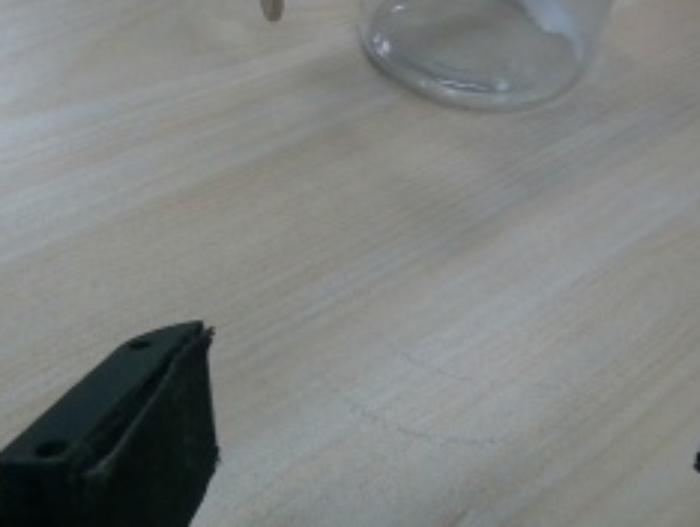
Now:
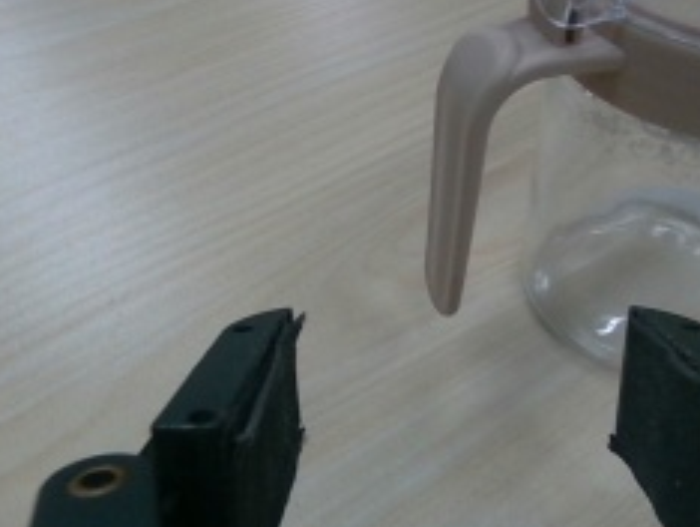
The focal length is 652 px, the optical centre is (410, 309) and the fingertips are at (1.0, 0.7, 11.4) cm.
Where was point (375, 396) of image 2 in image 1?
[211, 103]
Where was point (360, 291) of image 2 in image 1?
[210, 28]
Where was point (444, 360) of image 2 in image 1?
[278, 81]
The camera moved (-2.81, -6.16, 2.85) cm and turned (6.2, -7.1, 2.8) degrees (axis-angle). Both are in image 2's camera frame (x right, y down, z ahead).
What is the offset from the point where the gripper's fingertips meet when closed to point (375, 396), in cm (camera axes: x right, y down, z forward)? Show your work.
In image 1: (211, 103)
Lens distortion: small
Corrected for the turn = (211, 103) rotated by (-6.2, 7.1, -2.8) degrees = (293, 191)
Parallax in y = 191 - 396 = -205 px
Pixels from centre = 191 - 309 = -118 px
Depth = (focal length * move down - pixels from centre * move ahead) / parallax = (652 * (-6.16) - (-118) * 2.85) / (-205) = (-4016.32 - (-336.3)) / (-205) = -3680.02 / (-205) = 18.0 cm
Right of the camera = (x - centre x) * depth / focal length = (375 - 410) * 18.0 / 652 = -1.0 cm
Down from the camera = (y - centre y) * depth / focal length = (396 - 309) * 18.0 / 652 = 2.4 cm
From the fingertips = (right, down, depth) - fingertips = (-1.0, 2.4, 18.0) - (1.0, 0.7, 11.4) = (-2.0, 1.7, 6.6) cm
Would the fingertips close on that exact spot? no
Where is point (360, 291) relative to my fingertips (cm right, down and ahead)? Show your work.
In image 1: (210, 28)
Lens distortion: small
Corrected for the turn = (210, 28) rotated by (-6.2, 7.1, -2.8) degrees = (291, 123)
Parallax in y = 123 - 291 = -168 px
Pixels from centre = 123 - 309 = -186 px
Depth = (focal length * move down - pixels from centre * move ahead) / parallax = (652 * (-6.16) - (-186) * 2.85) / (-168) = (-4016.32 - (-530.1)) / (-168) = -3486.22 / (-168) = 20.8 cm
Right of the camera = (x - centre x) * depth / focal length = (360 - 410) * 20.8 / 652 = -1.6 cm
Down from the camera = (y - centre y) * depth / focal length = (291 - 309) * 20.8 / 652 = -0.6 cm
From the fingertips = (right, down, depth) - fingertips = (-1.6, -0.6, 20.8) - (1.0, 0.7, 11.4) = (-2.6, -1.3, 9.4) cm
Would the fingertips close on that exact spot? no
